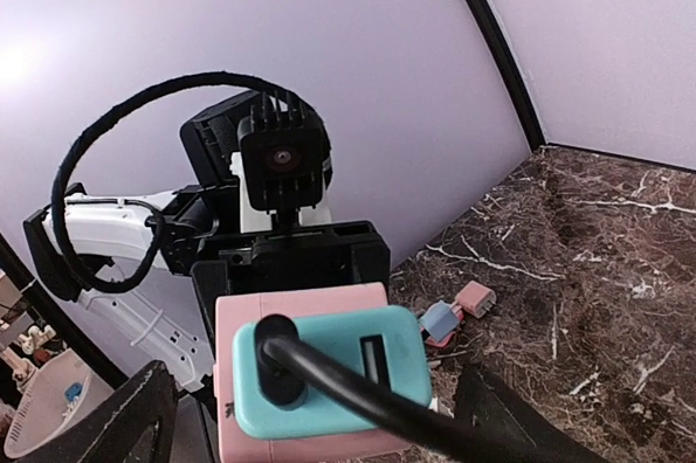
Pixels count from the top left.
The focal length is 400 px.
Question: A curtain drawn across the picture starting from the right side would cover which first, the pink charger near 236,310 or the blue charger near 377,343?
A. the pink charger
B. the blue charger
Answer: B

Question: If the arm picks up objects in order from the left of the image to the right, which does it grab first, the pink charger near 236,310 or the blue charger near 377,343?
A. the blue charger
B. the pink charger
Answer: B

Question: Would an on-camera flash light the pink charger near 236,310 more strongly than the blue charger near 377,343?
A. no
B. yes
Answer: A

